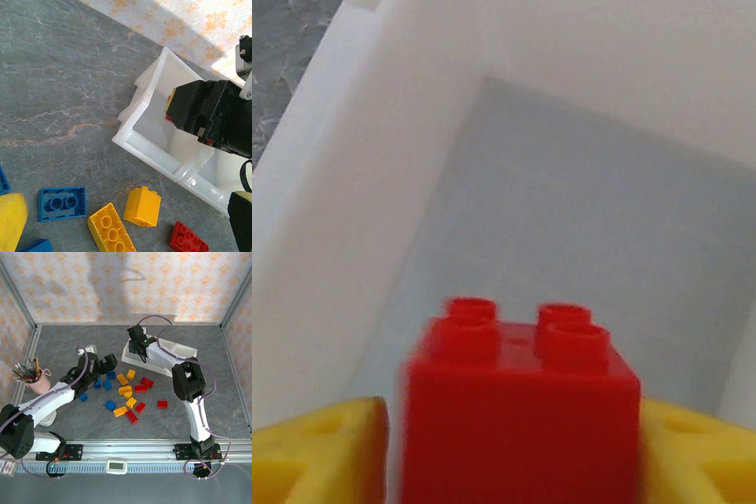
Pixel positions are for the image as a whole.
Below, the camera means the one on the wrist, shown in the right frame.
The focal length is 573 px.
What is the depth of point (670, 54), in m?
0.129
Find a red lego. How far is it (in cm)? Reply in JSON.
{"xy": [518, 442], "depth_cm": 7.3}
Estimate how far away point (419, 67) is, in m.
0.129
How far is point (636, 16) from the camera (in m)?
0.122
